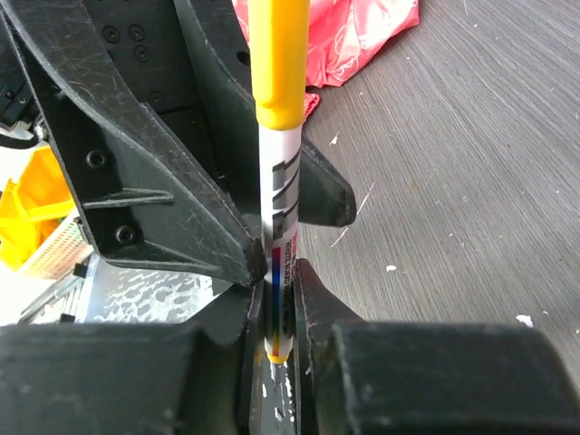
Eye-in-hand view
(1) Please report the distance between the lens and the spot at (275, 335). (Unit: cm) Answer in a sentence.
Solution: The scene depth at the spot at (275, 335) is 11.8 cm.
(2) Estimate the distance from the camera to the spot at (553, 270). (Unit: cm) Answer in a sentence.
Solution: The scene depth at the spot at (553, 270) is 23.8 cm.
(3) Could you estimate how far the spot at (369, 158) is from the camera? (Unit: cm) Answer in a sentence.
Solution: Relative to the camera, the spot at (369, 158) sits at a depth of 38.8 cm.
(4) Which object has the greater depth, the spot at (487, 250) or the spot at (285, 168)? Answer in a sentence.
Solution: Of the spot at (487, 250) and the spot at (285, 168), the camera is farther from the spot at (487, 250).
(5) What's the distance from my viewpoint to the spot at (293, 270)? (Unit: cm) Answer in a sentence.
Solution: The camera is separated from the spot at (293, 270) by 11.0 cm.
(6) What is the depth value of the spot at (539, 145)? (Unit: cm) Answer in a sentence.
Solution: From the viewpoint of this photo, the spot at (539, 145) is 27.8 cm away.
